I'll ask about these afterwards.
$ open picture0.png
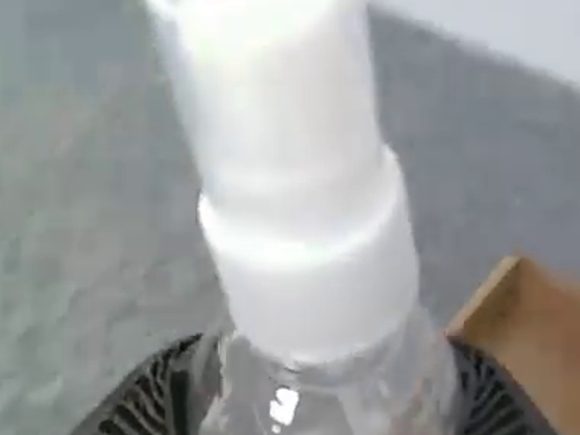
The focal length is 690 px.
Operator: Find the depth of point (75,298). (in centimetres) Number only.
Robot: 37.0
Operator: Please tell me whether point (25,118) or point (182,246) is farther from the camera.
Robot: point (25,118)
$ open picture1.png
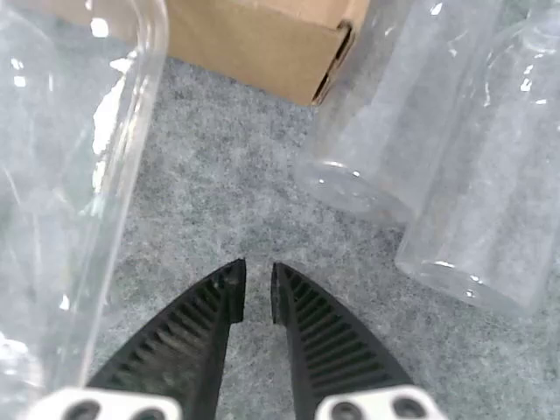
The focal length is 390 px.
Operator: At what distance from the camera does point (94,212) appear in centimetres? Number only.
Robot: 13.9
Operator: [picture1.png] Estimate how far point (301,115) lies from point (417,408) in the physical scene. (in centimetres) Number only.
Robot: 10.5
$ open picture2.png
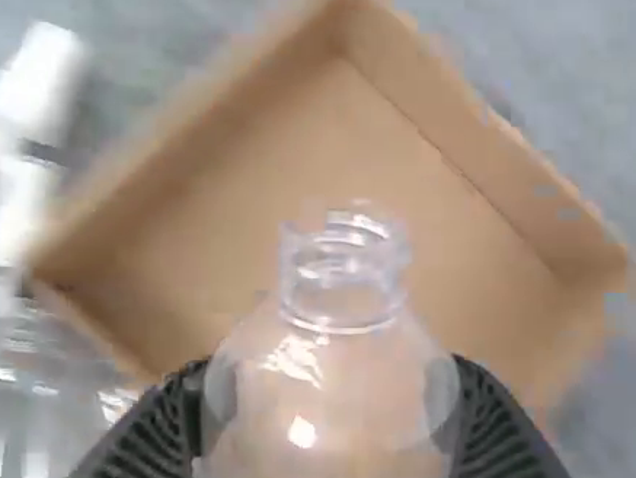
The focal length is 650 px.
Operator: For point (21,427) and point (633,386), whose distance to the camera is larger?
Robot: point (633,386)
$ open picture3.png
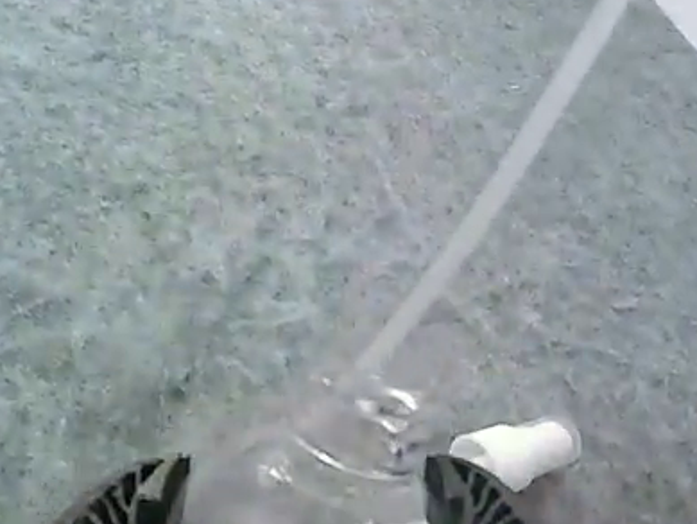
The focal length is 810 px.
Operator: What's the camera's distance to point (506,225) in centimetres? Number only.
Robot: 31.9
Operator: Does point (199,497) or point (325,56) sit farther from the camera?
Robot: point (325,56)
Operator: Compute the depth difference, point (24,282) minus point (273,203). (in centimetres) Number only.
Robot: -4.4
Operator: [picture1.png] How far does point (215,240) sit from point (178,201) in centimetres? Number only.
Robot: 1.9
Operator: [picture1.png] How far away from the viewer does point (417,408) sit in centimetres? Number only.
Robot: 7.5
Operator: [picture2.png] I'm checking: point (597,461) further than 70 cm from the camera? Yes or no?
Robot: No
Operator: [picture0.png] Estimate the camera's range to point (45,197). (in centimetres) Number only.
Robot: 41.4
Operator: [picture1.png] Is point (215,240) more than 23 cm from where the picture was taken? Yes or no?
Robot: No
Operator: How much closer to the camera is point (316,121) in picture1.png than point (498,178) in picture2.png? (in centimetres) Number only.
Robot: 19.4
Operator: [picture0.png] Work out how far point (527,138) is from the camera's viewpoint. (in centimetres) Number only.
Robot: 47.4
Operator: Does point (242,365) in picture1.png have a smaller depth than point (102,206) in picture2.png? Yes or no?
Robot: Yes
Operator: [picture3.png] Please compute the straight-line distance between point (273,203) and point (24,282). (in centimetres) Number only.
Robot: 8.9
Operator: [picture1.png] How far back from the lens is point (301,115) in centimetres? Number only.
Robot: 14.9
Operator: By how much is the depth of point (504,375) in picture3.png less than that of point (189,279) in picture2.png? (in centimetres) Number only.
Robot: 4.8
